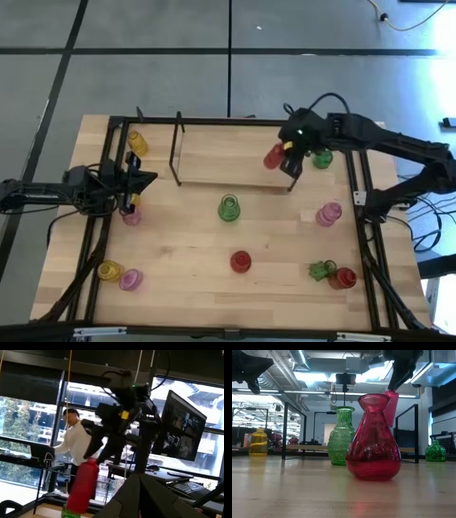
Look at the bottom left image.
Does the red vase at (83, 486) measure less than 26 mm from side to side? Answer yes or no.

no

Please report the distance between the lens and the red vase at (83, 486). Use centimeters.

45.1

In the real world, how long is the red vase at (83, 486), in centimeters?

13.9

